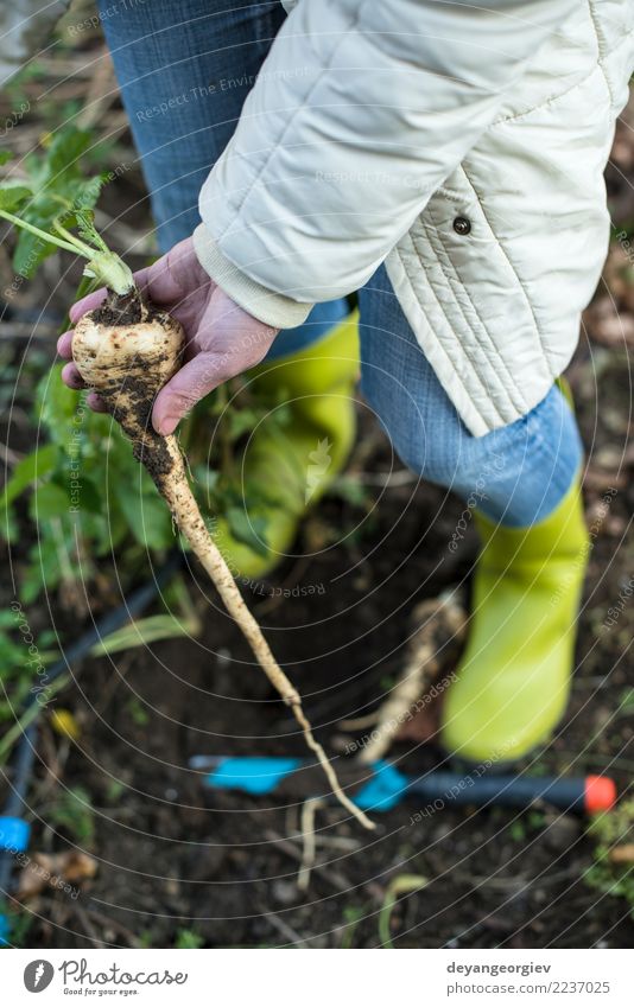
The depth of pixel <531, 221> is 0.990 m.
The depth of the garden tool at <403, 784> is 1.287 m.
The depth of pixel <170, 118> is 1.104 m.
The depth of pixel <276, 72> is 0.892 m.
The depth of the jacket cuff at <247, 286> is 0.931 m.
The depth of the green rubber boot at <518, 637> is 1.326 m.
